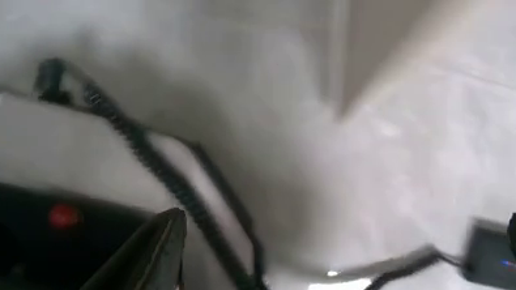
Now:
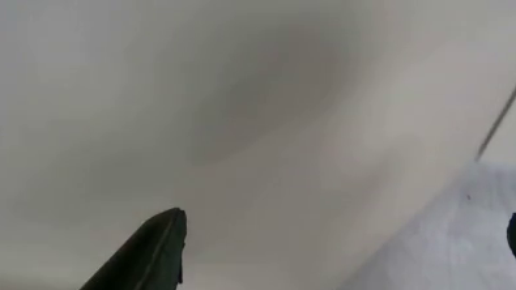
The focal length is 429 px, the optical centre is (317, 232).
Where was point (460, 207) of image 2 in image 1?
out of view
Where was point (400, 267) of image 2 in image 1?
out of view
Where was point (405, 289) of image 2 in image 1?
out of view
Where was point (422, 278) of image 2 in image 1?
out of view
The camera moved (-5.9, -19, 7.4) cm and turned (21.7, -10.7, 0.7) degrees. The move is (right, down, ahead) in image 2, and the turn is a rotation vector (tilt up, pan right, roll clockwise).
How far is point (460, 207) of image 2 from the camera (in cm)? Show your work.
In image 1: out of view, so can't triangulate
Depth ≈ 72.3 cm
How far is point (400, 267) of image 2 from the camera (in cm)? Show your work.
In image 1: out of view, so can't triangulate
Depth ≈ 71.6 cm
